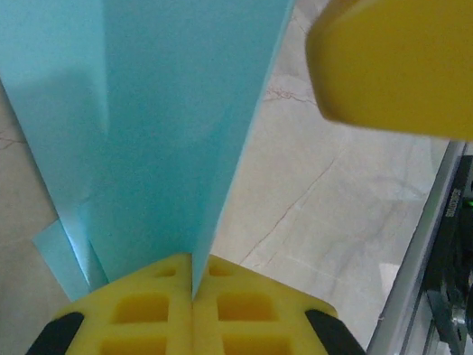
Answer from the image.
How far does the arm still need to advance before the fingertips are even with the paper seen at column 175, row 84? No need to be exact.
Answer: 0.03 meters ahead.
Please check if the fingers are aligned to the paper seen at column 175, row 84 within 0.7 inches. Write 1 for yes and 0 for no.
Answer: 0
